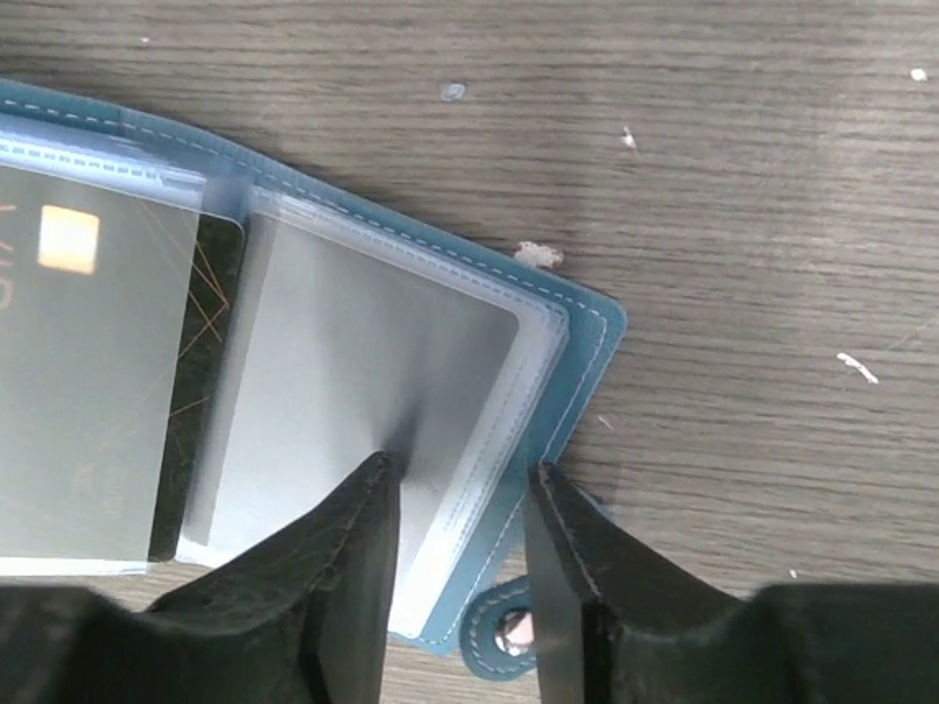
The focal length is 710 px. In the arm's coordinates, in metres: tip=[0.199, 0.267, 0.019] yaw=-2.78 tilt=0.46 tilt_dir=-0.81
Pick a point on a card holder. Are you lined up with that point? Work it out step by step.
Card holder: at (303, 217)
Where the gripper would land: (463, 467)
Offset right in the picture ~ -0.031 m
Offset up in the picture ~ 0.052 m
Picture right, in the arm's axes = (cos(yaw), sin(yaw)) = (cos(-2.78), sin(-2.78)) = (-0.935, -0.354)
Picture up, in the arm's axes = (-sin(yaw), cos(yaw)) = (0.354, -0.935)
Move = offset right * picture right + offset up * picture up = -0.031 * (-0.935, -0.354) + 0.052 * (0.354, -0.935) = (0.047, -0.038) m
New position = tip + move = (0.199, 0.267) + (0.047, -0.038) = (0.246, 0.229) m
Length of the move = sqrt(0.047**2 + (-0.038)**2) = 0.060 m
Lined up (within 0.02 m)? 0.060 >= 0.02, so no
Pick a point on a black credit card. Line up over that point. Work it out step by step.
Black credit card: at (56, 283)
Where the gripper would land: (463, 467)
Offset right in the picture ~ -0.067 m
Offset up in the picture ~ 0.044 m
Picture right, in the arm's axes = (cos(yaw), sin(yaw)) = (cos(-2.78), sin(-2.78)) = (-0.935, -0.354)
Picture up, in the arm's axes = (-sin(yaw), cos(yaw)) = (0.354, -0.935)
Move = offset right * picture right + offset up * picture up = -0.067 * (-0.935, -0.354) + 0.044 * (0.354, -0.935) = (0.078, -0.017) m
New position = tip + move = (0.199, 0.267) + (0.078, -0.017) = (0.277, 0.250) m
Length of the move = sqrt(0.078**2 + (-0.017)**2) = 0.080 m
Lined up before the move (within 0.02 m)? 0.080 >= 0.02, so no
